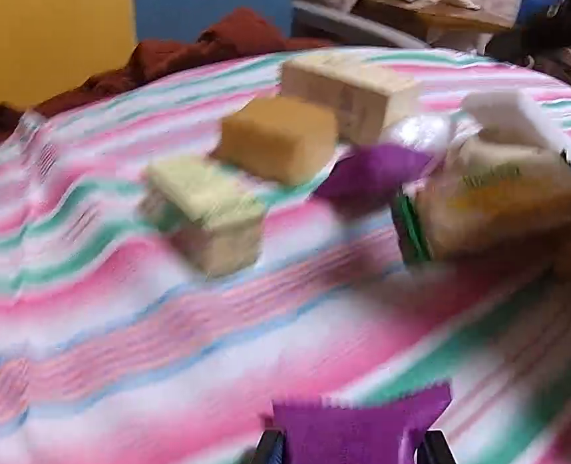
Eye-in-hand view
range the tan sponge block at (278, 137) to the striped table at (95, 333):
14.8cm
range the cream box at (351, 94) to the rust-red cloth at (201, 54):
27.9cm
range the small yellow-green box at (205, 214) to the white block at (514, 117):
19.1cm
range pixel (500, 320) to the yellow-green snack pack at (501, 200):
6.6cm
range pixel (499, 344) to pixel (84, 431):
17.4cm
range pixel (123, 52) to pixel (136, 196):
72.1cm
